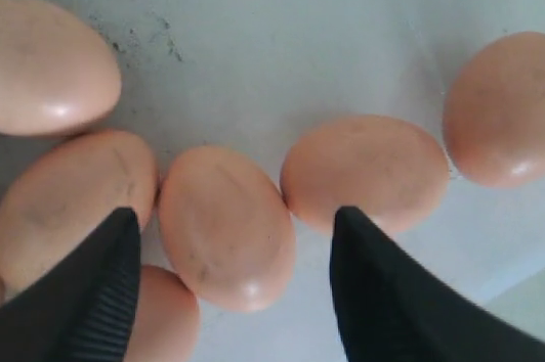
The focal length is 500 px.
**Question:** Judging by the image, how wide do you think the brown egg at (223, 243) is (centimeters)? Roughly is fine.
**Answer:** About 4 cm across.

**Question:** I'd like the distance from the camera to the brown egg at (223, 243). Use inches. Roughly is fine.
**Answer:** About 6 in from the camera.

